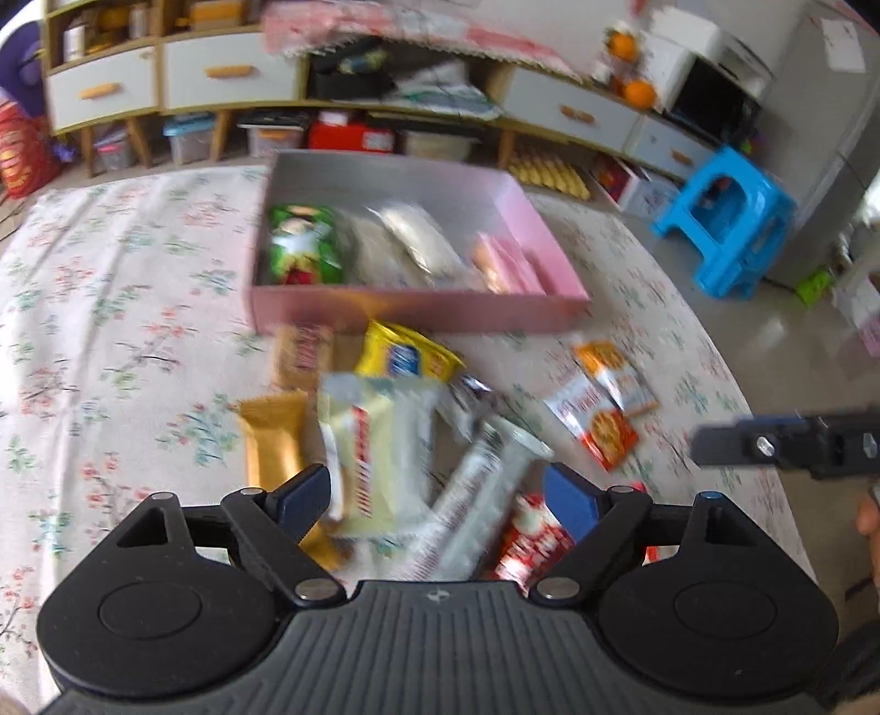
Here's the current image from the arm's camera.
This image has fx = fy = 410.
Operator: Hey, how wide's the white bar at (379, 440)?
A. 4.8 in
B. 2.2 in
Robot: B
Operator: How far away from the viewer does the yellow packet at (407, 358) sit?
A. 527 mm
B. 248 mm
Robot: B
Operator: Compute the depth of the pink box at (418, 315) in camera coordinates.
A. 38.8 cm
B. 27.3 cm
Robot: B
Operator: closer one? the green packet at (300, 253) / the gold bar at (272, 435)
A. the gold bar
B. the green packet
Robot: A
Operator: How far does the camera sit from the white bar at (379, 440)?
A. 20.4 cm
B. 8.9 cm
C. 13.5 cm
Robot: A
